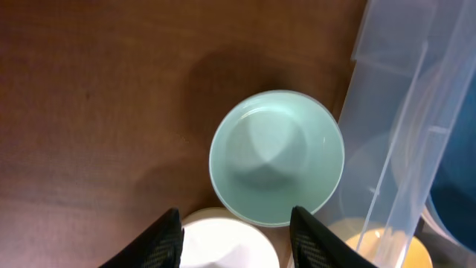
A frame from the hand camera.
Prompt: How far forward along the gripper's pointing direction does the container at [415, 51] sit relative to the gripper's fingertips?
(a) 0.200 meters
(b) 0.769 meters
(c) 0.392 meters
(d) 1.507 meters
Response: (a) 0.200 meters

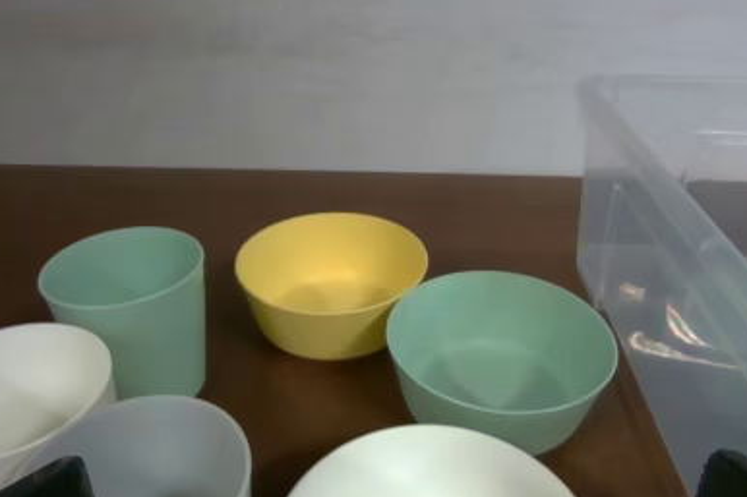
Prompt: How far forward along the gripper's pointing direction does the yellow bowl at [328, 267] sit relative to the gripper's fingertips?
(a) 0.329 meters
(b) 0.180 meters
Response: (a) 0.329 meters

